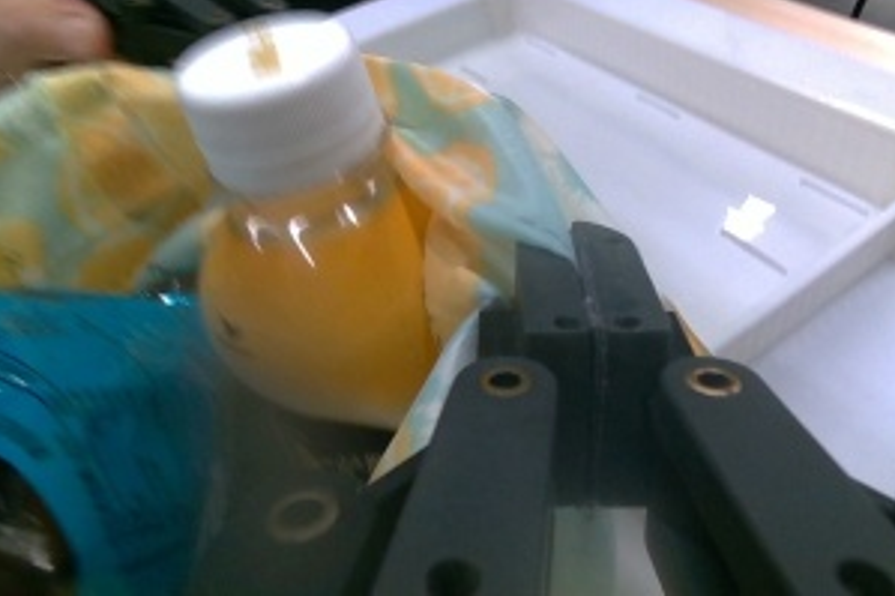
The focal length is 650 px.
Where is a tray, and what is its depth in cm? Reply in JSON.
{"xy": [770, 190], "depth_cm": 30.9}
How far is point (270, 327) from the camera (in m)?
0.09
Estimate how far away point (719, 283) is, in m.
0.27
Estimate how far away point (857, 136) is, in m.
0.29
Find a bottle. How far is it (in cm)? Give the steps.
Pixel: (312, 265)
Edge pixels: (272, 15), (332, 418)
Apparent size = sqrt((332 - 272)^2 + (418 - 15)^2) = 407 px
Real size ≈ 6.0 cm
Distance = focal length * real size / apparent size = 650 * 6.0 / 407 = 9.6 cm
